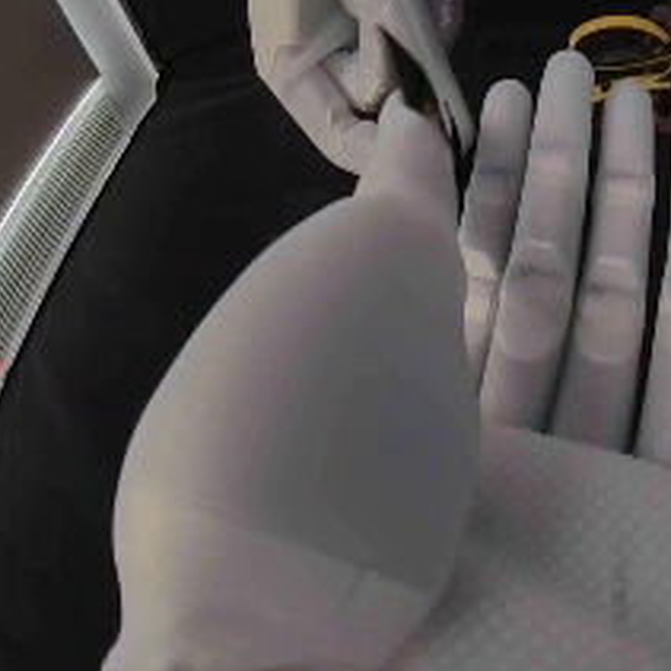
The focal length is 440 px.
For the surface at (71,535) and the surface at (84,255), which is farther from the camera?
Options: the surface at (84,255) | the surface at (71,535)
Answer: the surface at (84,255)
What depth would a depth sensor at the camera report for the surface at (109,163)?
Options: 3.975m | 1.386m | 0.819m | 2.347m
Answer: 1.386m
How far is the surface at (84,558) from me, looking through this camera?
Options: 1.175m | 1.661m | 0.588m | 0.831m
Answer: 0.831m
